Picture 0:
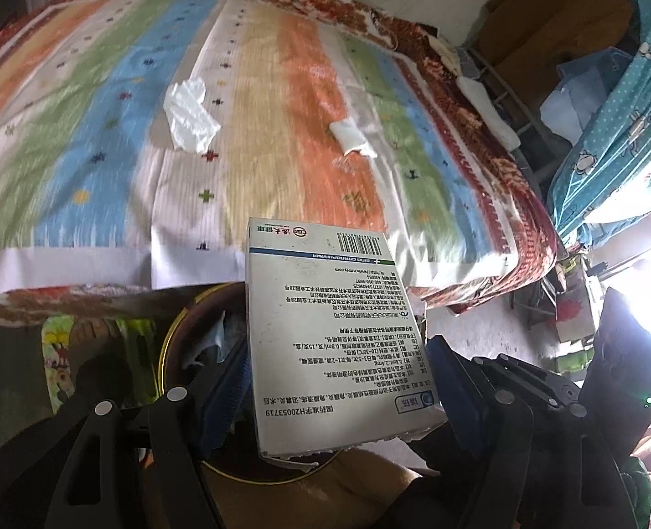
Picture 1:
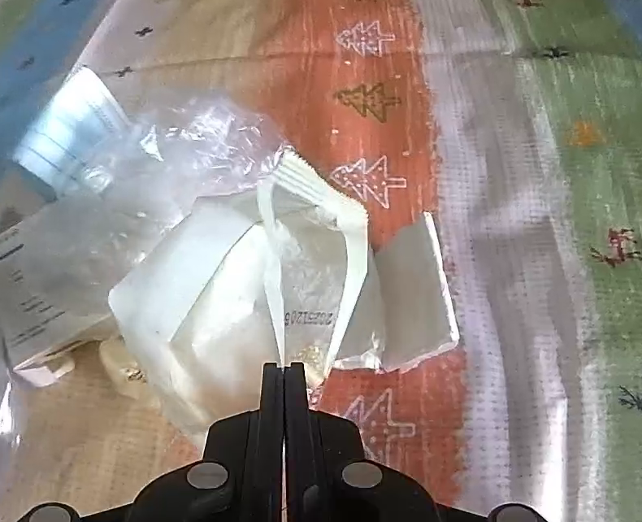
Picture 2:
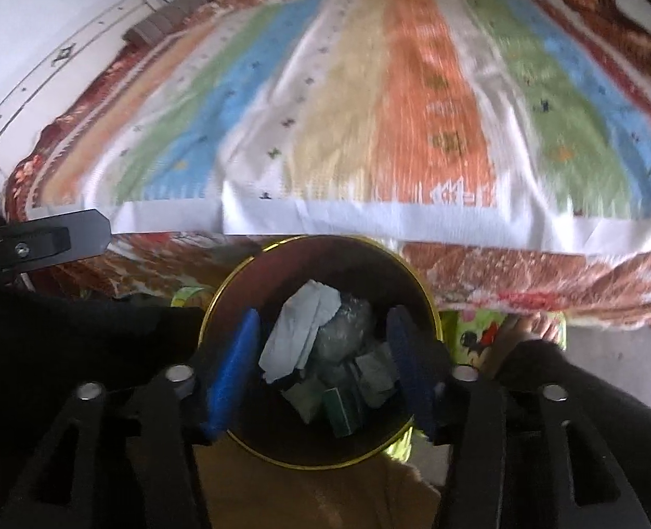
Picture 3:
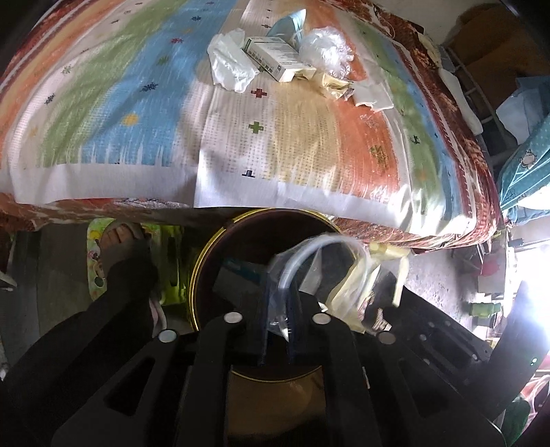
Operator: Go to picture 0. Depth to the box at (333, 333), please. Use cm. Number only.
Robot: 9.9
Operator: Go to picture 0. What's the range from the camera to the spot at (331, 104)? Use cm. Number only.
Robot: 45.7
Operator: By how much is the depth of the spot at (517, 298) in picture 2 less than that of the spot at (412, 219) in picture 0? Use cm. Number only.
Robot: 7.9
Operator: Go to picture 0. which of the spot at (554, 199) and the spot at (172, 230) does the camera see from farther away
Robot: spot at (554, 199)
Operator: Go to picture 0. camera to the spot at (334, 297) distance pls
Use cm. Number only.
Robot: 10.8
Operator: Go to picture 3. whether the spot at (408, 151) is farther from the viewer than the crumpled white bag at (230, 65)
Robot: Yes.
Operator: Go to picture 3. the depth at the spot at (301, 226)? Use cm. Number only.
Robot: 30.1
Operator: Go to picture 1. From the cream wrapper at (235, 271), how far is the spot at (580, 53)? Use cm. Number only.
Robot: 33.5
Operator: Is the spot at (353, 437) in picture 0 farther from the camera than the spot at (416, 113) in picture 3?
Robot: No.
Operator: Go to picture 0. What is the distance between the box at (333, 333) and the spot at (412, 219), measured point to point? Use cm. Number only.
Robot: 37.0
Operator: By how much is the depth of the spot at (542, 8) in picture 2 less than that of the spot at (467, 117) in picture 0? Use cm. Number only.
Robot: 33.2
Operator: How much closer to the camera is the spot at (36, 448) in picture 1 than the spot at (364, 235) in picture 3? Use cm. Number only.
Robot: 15.3
